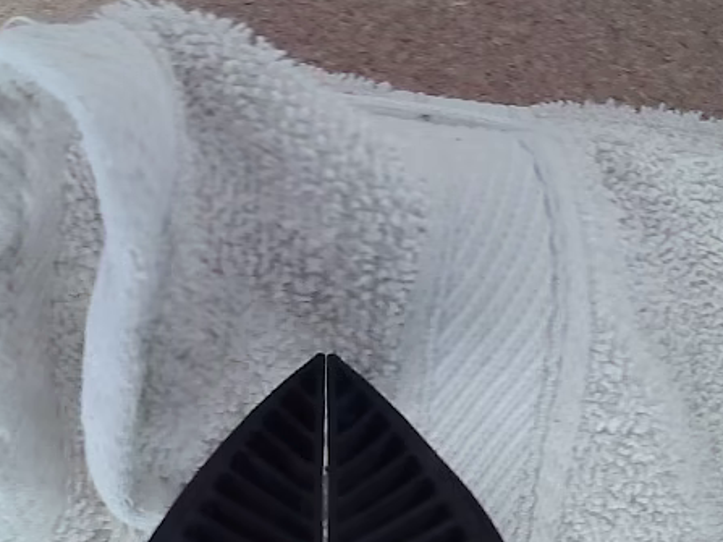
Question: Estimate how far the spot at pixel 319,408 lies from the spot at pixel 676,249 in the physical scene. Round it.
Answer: 8cm

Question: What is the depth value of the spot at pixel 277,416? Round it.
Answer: 13cm

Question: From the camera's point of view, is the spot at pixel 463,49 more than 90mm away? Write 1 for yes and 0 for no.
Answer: 1

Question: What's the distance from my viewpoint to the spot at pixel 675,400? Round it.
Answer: 17cm

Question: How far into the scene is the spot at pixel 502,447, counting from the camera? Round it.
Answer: 17cm

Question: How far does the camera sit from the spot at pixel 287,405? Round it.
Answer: 13cm

